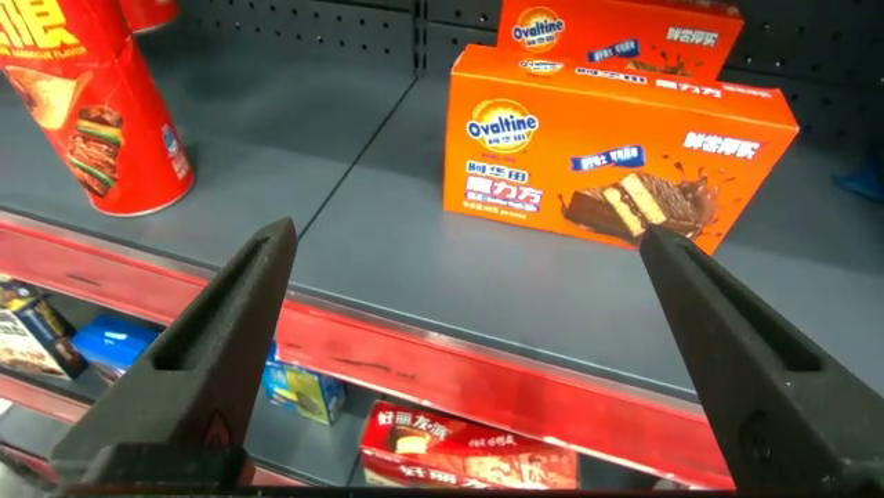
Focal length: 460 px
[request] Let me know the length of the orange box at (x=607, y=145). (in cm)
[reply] 17.3
